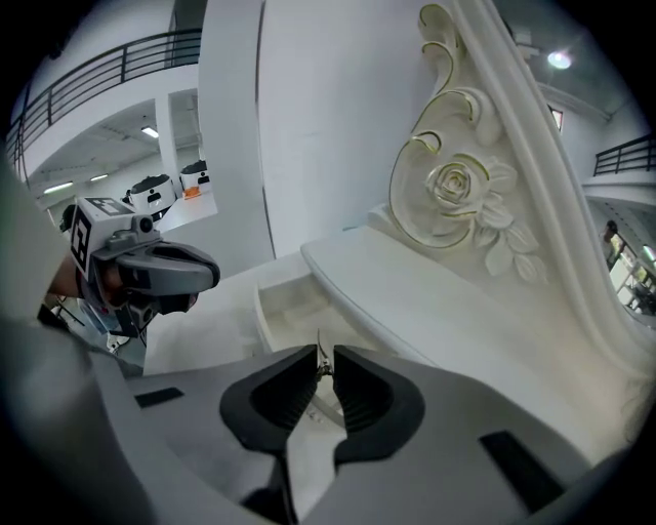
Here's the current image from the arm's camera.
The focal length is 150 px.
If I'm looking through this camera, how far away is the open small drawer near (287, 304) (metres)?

0.200

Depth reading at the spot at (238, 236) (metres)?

0.742

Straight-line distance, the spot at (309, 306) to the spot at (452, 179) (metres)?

0.230

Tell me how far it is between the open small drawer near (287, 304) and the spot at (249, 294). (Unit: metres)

0.094

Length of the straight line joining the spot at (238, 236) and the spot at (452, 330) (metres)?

0.886

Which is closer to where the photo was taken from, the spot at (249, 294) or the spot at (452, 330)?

spot at (452, 330)

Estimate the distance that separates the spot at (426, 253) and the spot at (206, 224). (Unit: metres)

0.842

